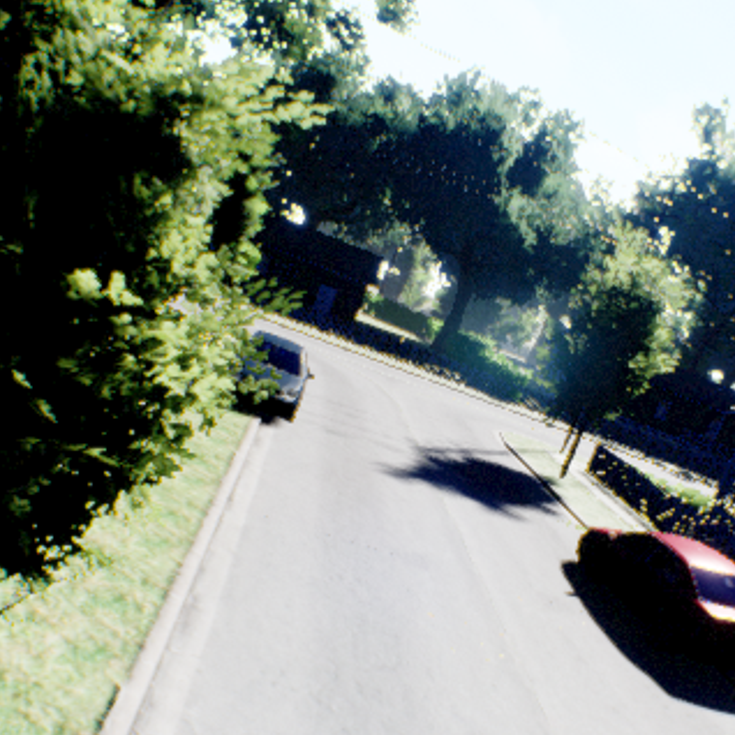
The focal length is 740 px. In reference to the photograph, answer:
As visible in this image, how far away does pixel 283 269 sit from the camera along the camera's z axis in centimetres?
5521

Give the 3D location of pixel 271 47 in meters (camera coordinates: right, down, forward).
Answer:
(-2.67, -9.42, 24.01)

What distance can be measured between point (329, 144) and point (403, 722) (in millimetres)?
72064

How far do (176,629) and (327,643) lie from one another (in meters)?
1.69

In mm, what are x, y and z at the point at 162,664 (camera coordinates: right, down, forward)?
(-1899, 2826, 7007)

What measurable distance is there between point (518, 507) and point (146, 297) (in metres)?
15.7

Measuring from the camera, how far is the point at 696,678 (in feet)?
36.0

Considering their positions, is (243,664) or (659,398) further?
(659,398)

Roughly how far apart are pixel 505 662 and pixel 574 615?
3138 mm

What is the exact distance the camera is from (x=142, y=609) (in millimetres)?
7651

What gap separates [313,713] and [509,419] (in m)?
30.7

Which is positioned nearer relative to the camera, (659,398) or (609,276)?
(609,276)

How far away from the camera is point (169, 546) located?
30.5 ft

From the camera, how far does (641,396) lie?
193 ft

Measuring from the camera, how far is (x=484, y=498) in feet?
59.2

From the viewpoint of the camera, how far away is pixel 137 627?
729 centimetres

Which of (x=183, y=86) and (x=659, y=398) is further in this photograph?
(x=659, y=398)

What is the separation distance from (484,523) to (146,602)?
9.31 metres

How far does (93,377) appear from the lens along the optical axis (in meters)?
4.36

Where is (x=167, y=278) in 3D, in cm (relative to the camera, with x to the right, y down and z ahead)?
(-105, -45, 426)

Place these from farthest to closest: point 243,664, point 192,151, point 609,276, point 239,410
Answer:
point 609,276 > point 239,410 > point 243,664 > point 192,151

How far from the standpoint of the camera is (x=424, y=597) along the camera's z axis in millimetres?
10573

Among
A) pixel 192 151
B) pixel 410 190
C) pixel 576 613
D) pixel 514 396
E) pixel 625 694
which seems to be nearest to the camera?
pixel 192 151
